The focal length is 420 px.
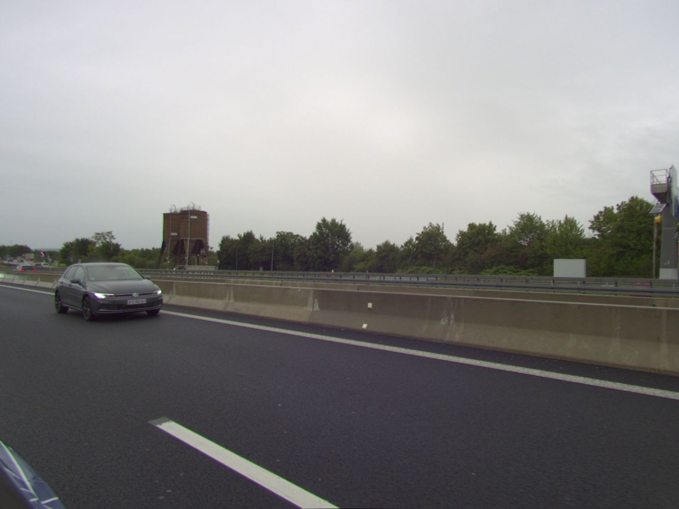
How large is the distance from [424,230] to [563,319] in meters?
55.2

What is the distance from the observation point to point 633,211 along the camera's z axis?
54971mm

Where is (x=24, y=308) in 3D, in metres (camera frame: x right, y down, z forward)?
(-10.99, 1.82, 15.10)

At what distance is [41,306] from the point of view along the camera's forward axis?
51.4ft

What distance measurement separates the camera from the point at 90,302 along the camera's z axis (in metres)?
11.5

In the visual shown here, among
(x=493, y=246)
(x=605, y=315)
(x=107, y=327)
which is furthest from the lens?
(x=493, y=246)

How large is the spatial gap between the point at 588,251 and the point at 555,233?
6.66 metres

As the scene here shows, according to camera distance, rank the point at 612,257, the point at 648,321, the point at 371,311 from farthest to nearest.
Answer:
the point at 612,257 → the point at 371,311 → the point at 648,321

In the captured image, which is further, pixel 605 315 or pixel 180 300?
pixel 180 300

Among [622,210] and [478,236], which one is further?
[478,236]

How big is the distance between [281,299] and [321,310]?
1.50 meters

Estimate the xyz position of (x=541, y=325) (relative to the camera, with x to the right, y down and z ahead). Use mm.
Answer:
(3046, 1047, 6301)

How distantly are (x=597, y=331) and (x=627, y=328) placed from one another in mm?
361

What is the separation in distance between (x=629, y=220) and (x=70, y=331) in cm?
6321

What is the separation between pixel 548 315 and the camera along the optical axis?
628 cm

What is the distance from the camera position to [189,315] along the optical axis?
11876 mm

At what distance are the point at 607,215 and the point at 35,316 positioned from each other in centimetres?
6543

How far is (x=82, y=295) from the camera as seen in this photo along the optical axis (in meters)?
11.7

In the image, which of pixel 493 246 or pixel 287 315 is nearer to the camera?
pixel 287 315

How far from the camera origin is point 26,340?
8.28 metres

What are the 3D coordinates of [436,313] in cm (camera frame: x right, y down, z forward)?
(175, 103, 757)

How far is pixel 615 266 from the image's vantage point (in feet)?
180

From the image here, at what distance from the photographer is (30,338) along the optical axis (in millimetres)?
8638
